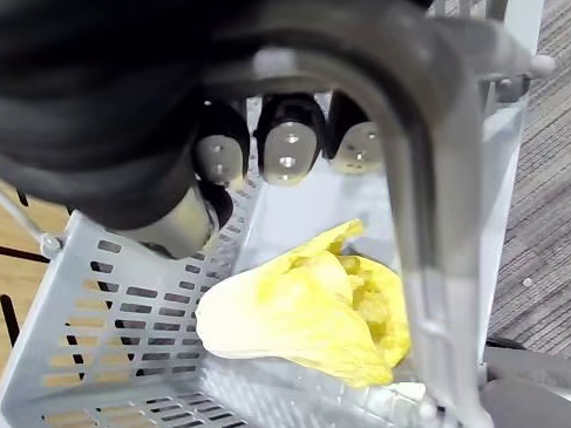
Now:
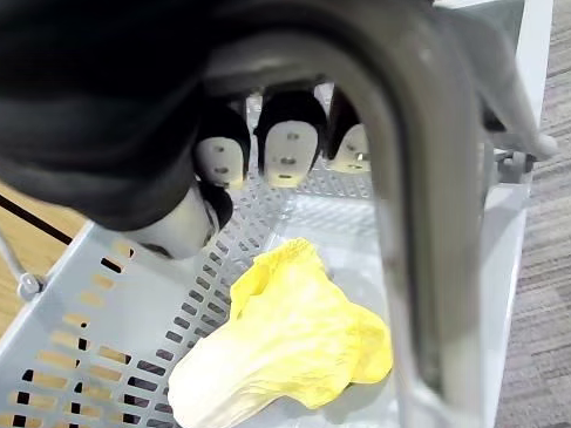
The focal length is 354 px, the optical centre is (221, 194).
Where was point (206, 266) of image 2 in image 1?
hidden
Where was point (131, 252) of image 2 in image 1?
hidden
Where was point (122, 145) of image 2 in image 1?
on the gripper
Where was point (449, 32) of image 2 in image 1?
on the gripper
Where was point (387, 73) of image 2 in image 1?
on the gripper
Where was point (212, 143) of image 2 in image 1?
on the gripper
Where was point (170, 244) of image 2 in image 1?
on the gripper
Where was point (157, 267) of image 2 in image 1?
hidden
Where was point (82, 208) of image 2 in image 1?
on the gripper
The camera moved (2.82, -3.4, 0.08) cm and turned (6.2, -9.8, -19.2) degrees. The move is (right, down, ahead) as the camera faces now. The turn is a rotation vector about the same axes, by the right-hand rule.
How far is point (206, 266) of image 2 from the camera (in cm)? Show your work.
Same point in image 1: hidden, so can't triangulate
Depth: about 31.6 cm
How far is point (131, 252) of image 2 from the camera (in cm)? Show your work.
Same point in image 1: hidden, so can't triangulate
Depth: about 26.2 cm
